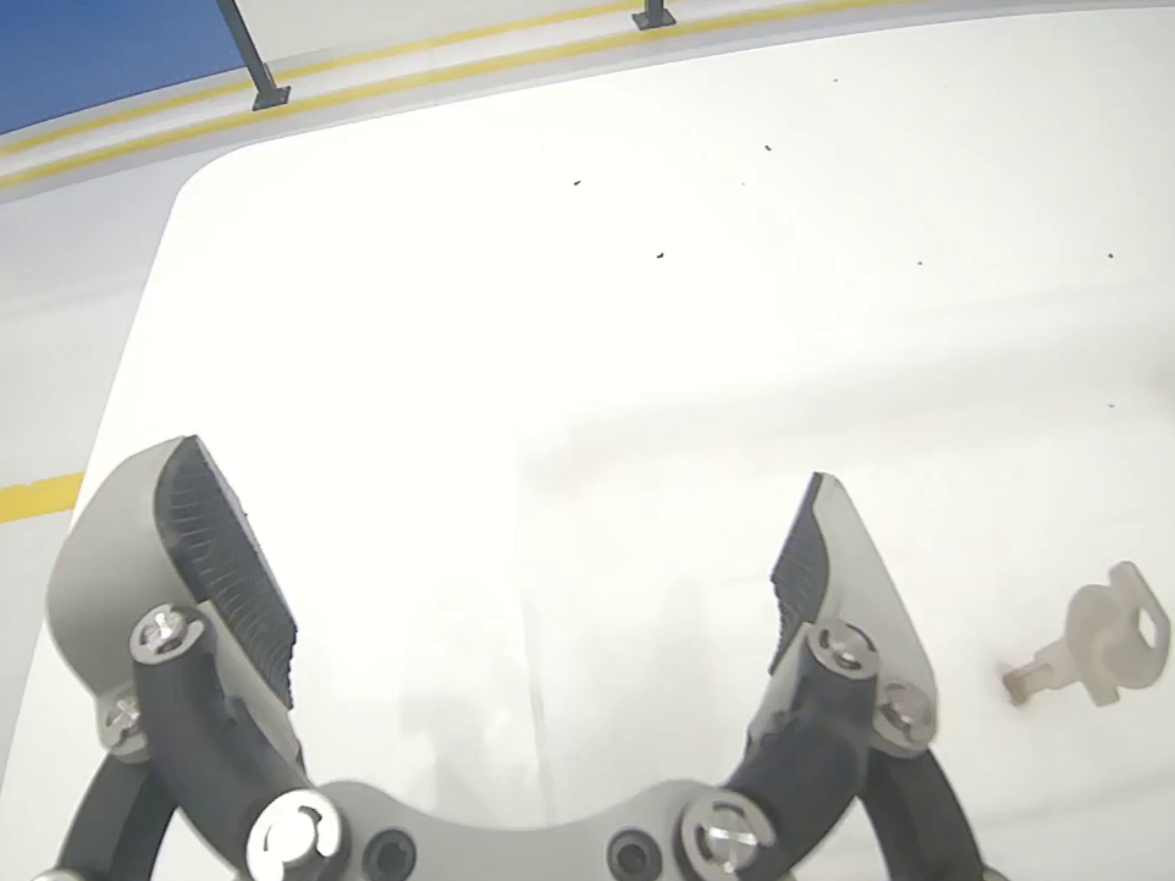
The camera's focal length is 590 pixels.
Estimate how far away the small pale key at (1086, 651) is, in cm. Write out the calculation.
True span ≈ 2.2 cm
Edges: (1065, 619), (1118, 701)
Span in the image = √((1118 − 1065)² + (701 − 619)²) = 98 px
Distance from the camera = focal length × true span / span in the image = 590 × 2.2 / 98 = 13.2 cm
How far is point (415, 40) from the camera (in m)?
2.14
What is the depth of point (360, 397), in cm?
24.9
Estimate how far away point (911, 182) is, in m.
0.29
